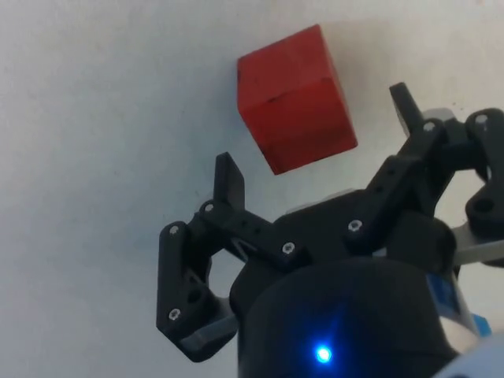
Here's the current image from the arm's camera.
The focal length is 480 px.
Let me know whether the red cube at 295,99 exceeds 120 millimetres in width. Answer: No.
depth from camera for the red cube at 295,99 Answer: It's roughly 8.7 inches from the lens.
